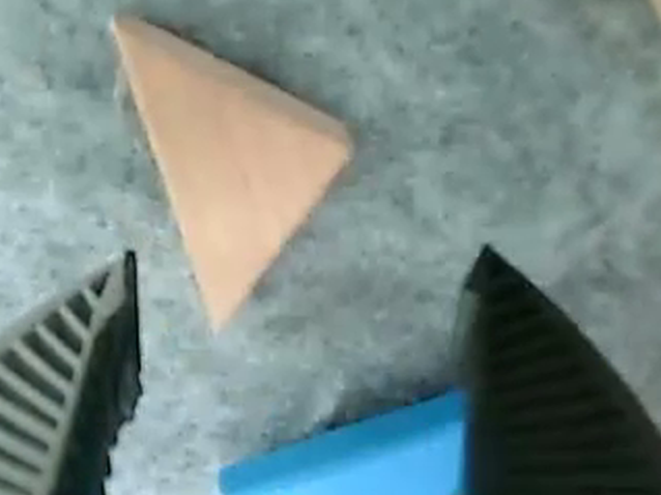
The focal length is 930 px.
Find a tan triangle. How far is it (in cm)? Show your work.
Location: (249, 158)
Edge pixels: (162, 174), (331, 116)
Size in pixels = sqrt((331 - 162)**2 + (174 - 116)**2) = 179 px
Real size ~ 2.3 cm
Depth = focal length * real size / size in pixels = 930 * 2.3 / 179 = 11.9 cm
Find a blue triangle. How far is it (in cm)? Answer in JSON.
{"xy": [374, 483], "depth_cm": 14.4}
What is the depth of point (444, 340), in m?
0.144
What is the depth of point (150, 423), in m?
0.148
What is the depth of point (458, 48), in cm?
12.3
